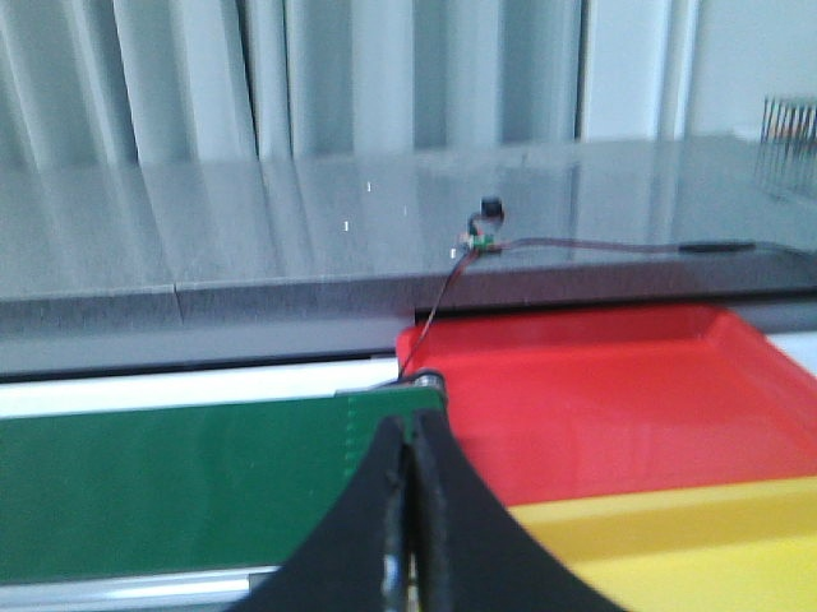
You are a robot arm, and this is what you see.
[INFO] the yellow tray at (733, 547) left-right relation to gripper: Right
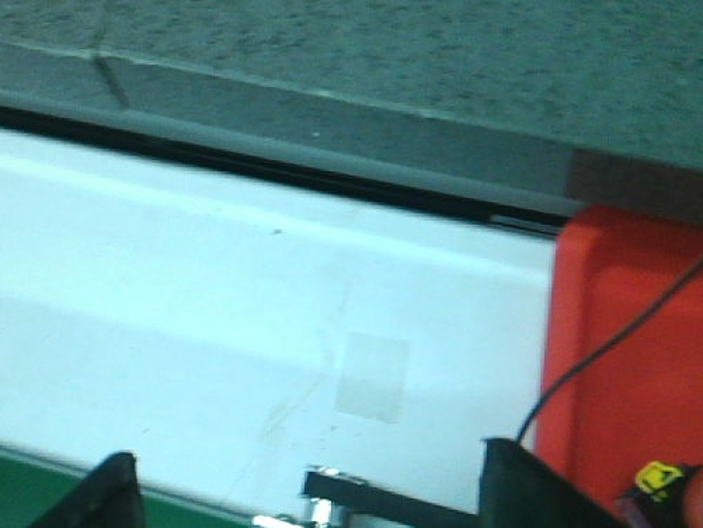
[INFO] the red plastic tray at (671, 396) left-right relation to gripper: Right
